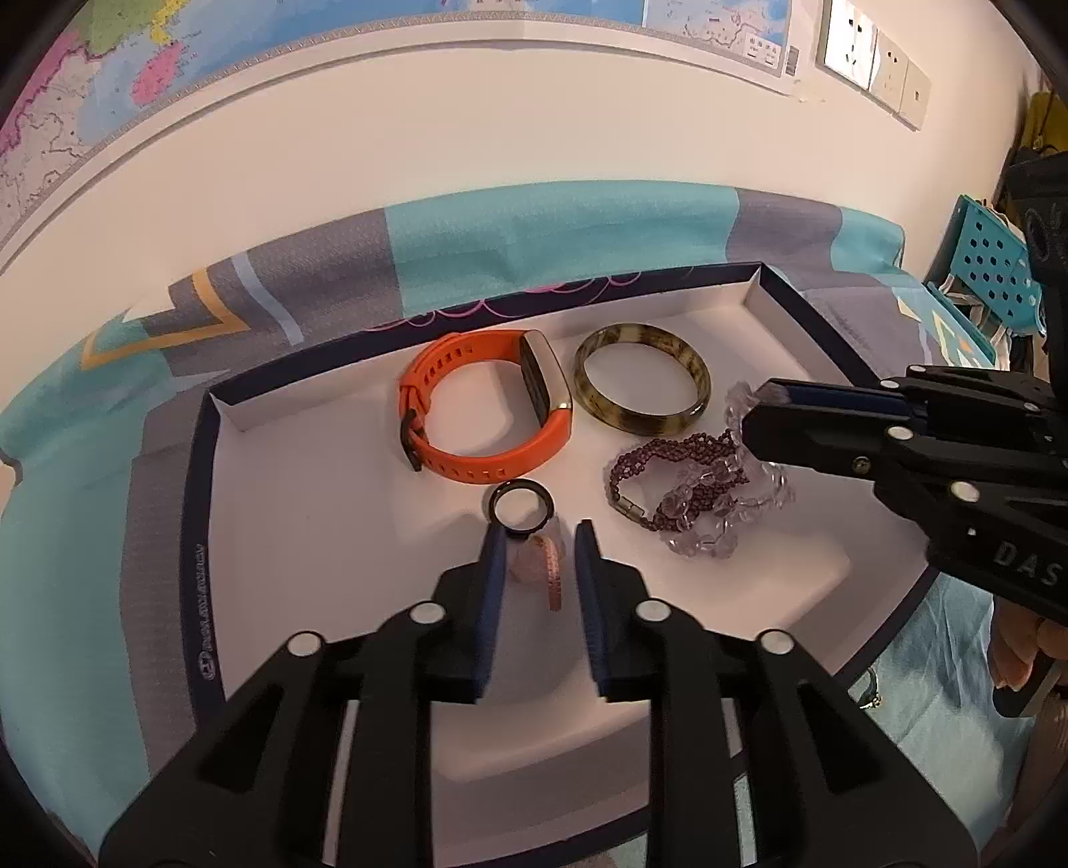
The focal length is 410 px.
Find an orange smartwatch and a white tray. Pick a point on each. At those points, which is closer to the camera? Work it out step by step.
Orange smartwatch: at (528, 350), depth ≈ 15.5 cm
White tray: at (328, 535), depth ≈ 12.9 cm
Compare the depths: 12.9 < 15.5
Closer: white tray
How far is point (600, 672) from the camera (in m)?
0.068
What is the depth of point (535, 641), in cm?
11.4
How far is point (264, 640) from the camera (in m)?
0.103
